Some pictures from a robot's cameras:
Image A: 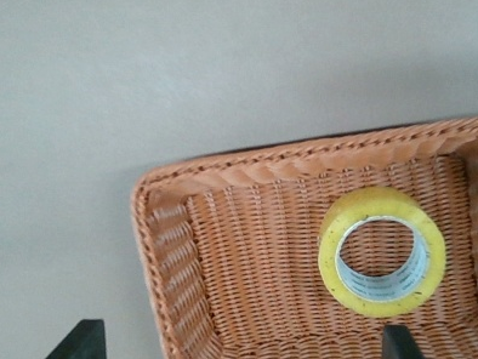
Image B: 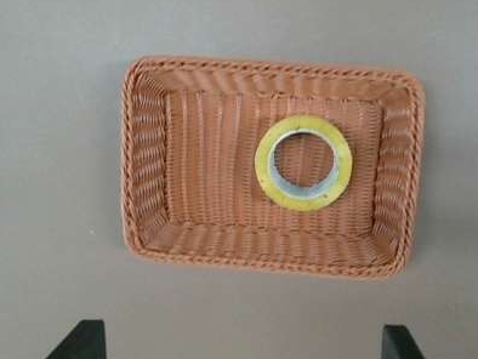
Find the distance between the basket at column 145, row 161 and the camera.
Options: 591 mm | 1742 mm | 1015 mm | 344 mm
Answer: 591 mm
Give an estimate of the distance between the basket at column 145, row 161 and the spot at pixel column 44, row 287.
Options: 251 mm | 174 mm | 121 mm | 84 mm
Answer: 251 mm
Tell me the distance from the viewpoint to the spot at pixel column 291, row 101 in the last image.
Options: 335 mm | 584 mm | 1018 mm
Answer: 584 mm
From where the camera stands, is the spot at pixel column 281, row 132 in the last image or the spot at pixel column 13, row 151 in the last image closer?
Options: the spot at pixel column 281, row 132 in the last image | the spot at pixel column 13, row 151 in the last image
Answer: the spot at pixel column 281, row 132 in the last image
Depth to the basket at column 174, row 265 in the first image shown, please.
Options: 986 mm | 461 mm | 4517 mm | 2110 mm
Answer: 461 mm
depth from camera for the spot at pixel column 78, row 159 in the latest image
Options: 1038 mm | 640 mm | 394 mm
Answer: 640 mm
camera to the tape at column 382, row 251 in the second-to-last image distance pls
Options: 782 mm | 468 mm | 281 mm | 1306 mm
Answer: 468 mm
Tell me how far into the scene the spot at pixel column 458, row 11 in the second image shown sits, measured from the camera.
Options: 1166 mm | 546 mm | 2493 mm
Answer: 546 mm
